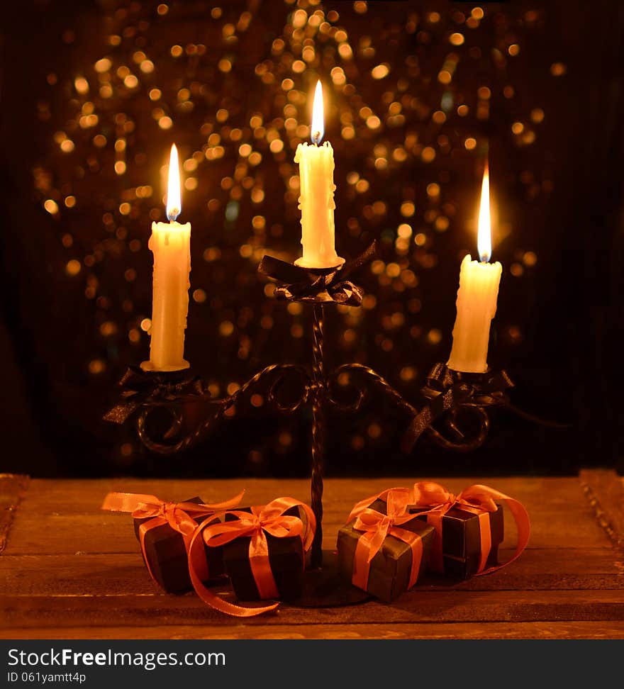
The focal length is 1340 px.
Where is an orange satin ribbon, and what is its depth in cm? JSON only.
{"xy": [167, 516], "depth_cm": 79.7}
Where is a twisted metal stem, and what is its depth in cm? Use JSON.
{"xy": [318, 431], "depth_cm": 79.3}
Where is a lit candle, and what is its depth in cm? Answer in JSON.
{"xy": [171, 280], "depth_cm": 71.9}
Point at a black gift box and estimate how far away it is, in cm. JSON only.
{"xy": [386, 557], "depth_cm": 77.7}
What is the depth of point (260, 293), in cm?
95.8
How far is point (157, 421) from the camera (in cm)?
98.1
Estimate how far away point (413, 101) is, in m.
0.92
